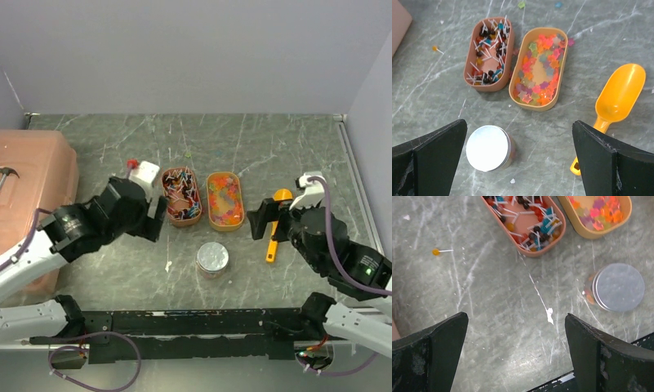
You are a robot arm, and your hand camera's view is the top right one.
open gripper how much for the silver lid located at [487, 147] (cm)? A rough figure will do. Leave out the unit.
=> 8
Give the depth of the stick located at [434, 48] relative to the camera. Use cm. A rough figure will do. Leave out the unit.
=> 52
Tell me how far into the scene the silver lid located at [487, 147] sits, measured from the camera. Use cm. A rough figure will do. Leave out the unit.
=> 33
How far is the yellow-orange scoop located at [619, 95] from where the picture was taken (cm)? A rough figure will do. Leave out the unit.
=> 35
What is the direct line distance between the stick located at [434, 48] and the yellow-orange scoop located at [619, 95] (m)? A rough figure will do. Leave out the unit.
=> 0.49
